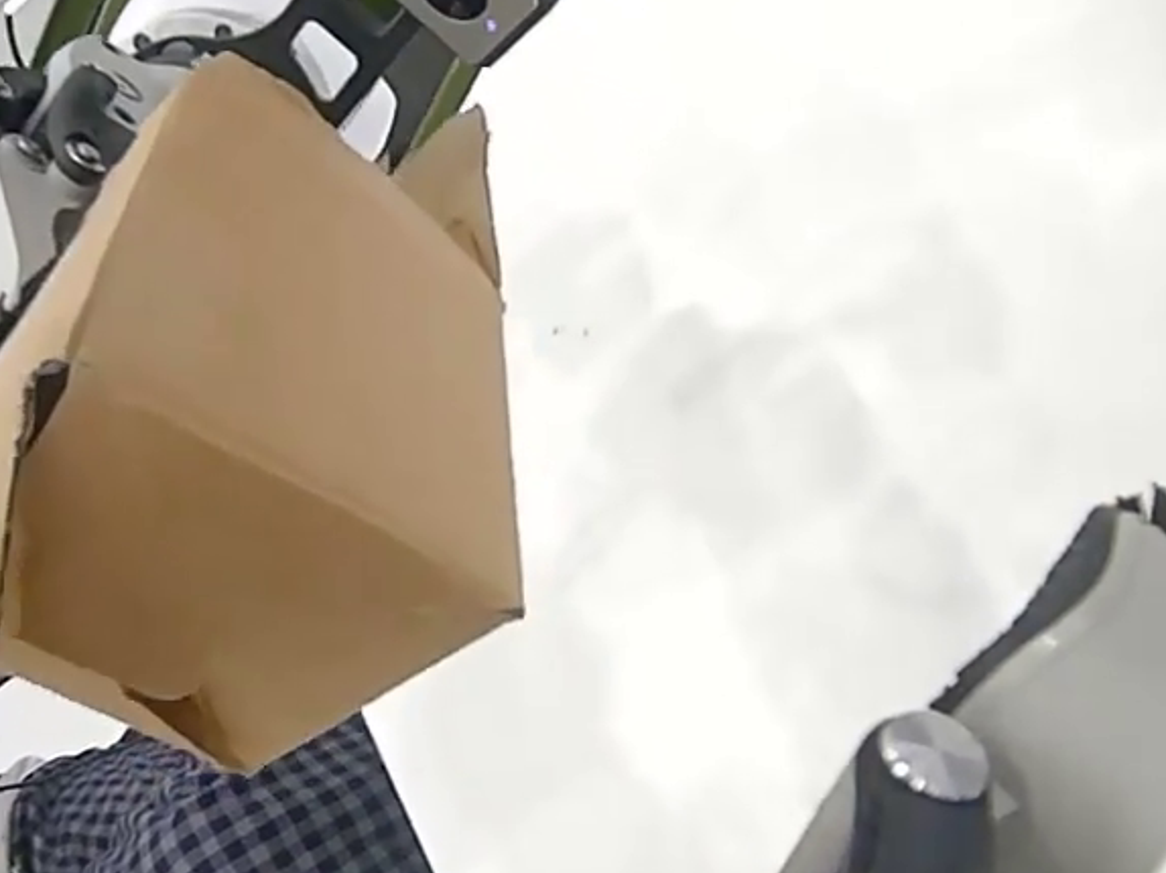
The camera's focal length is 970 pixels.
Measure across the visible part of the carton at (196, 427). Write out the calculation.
Actual size ≈ 11.7 cm
Endpoints: (159, 108), (236, 768)
Apparent size = √((236 − 159)² + (768 − 108)²) = 664 px
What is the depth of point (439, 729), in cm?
50.7
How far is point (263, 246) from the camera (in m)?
0.158
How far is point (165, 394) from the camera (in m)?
0.130
